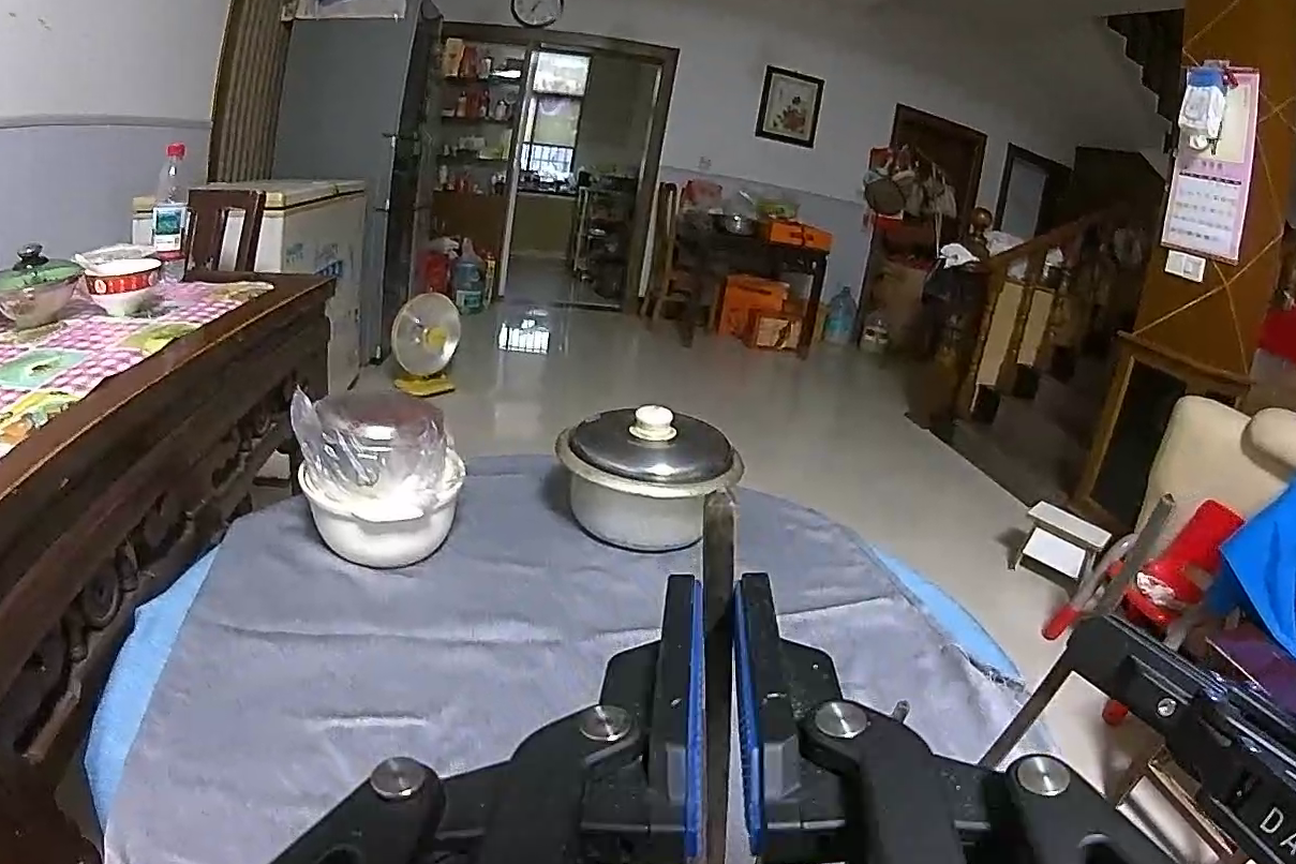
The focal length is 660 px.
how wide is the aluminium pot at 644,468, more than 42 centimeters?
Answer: nope
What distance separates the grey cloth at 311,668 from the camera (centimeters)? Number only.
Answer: 45.9
